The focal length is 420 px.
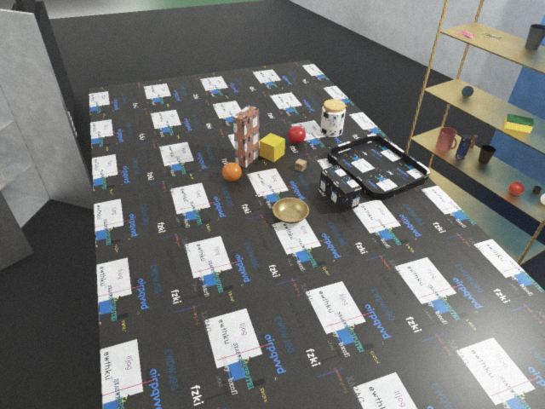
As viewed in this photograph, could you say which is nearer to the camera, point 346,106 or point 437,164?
point 346,106

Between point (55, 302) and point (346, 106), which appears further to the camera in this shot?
point (55, 302)

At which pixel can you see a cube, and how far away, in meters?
(272, 147), 1.407 meters

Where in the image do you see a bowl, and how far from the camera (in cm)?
(290, 210), 124.9 cm

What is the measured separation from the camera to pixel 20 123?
6.909ft

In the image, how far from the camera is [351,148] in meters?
1.502

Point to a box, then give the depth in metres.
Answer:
[246, 135], 1.340 metres

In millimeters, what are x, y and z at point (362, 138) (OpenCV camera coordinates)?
(323, -237, 1506)

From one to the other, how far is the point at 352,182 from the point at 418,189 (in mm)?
251

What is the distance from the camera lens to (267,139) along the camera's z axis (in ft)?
4.701

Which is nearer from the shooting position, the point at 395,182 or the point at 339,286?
the point at 339,286

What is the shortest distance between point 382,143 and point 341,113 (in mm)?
187

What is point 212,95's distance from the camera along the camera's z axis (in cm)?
180.5

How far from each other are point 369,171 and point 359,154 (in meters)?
0.101

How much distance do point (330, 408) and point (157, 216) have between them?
2.324ft

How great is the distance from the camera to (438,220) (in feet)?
4.036

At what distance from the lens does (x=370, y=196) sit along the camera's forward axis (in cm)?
130.2

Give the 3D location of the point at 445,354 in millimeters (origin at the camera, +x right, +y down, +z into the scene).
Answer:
(376, 325, 911)

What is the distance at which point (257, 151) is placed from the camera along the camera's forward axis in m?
1.445

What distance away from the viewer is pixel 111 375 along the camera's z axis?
34.07 inches
